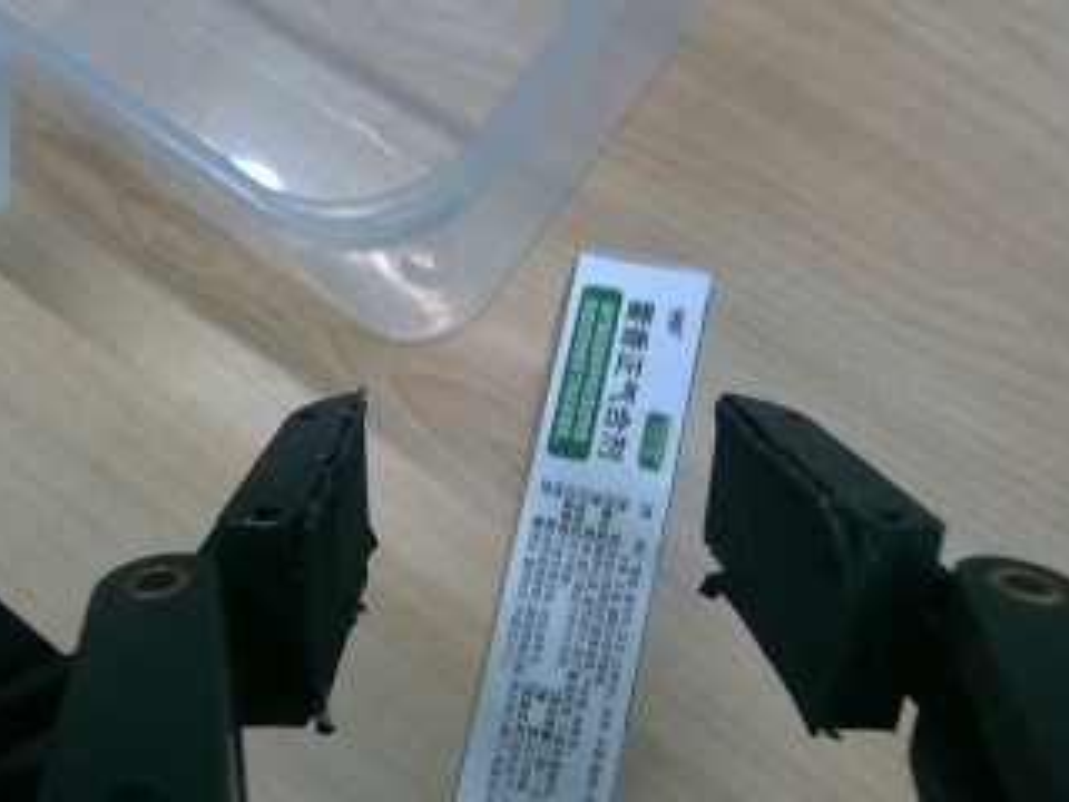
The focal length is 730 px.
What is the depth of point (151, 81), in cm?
27.3
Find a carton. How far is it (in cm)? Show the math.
Location: (589, 536)
Edge pixels: (518, 523), (655, 553)
Size in the image = √((655 − 518)² + (553 − 523)²) = 140 px
Real size ≈ 2.6 cm
Distance from the camera = focal length × real size / size in the image = 730 × 2.6 / 140 = 13.6 cm
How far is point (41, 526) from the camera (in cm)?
24.0
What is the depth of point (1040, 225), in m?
0.241
